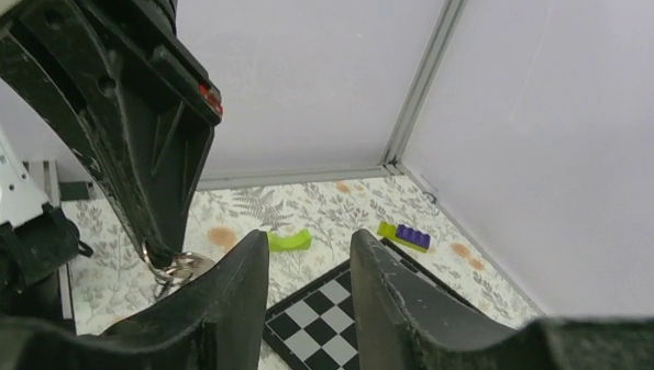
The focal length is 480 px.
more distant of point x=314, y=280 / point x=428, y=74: Point x=428, y=74.
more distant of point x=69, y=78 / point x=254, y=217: Point x=254, y=217.
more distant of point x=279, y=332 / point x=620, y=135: Point x=620, y=135.
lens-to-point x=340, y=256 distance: 80.4 centimeters.
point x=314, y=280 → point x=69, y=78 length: 54.7 centimeters.
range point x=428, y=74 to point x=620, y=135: 41.3 centimeters.
